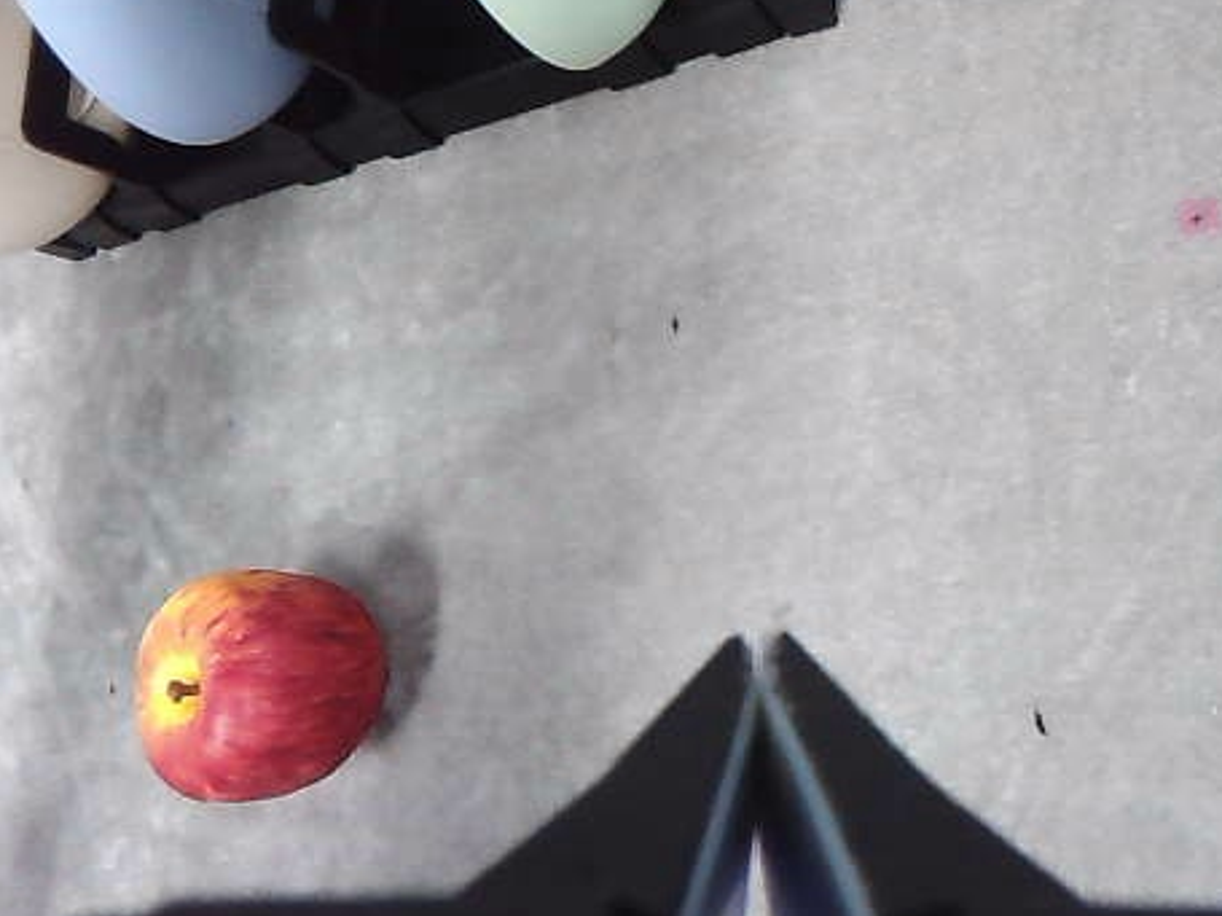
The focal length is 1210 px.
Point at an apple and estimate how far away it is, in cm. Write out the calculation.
Location: (264, 662)
Edge pixels: (260, 570), (260, 796)
Apparent span = 796 - 570 = 226 px
Actual span ≈ 7.1 cm
Distance from the camera = focal length × actual span / apparent span = 1210 × 7.1 / 226 = 38.0 cm
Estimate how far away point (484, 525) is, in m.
0.414
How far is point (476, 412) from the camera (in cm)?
42.4
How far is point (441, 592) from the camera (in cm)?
42.0
